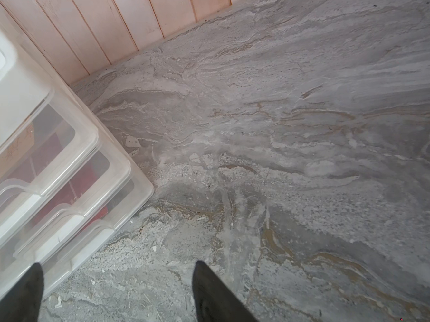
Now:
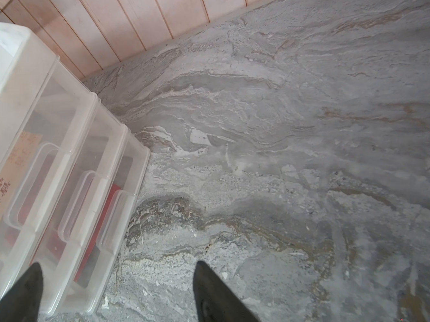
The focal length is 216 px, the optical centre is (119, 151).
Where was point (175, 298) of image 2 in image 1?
[117, 279]
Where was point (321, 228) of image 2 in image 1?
[215, 195]
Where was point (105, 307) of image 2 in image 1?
[58, 306]
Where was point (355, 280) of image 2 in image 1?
[236, 228]
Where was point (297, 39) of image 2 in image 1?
[196, 61]
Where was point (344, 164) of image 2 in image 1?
[226, 147]
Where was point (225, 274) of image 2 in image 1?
[154, 247]
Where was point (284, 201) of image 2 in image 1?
[192, 181]
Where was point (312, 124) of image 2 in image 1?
[207, 121]
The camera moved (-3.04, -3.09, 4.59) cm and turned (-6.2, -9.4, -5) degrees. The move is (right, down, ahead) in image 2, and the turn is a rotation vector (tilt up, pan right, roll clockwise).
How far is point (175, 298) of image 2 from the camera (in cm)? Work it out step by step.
Same point in image 1: (117, 279)
Lens distortion: small, but non-square pixels can throw off triangulation
Depth by eye ≈ 24.2 cm
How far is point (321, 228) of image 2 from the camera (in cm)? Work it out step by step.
Same point in image 1: (215, 195)
Lens distortion: small, but non-square pixels can throw off triangulation
Depth by eye ≈ 19.6 cm
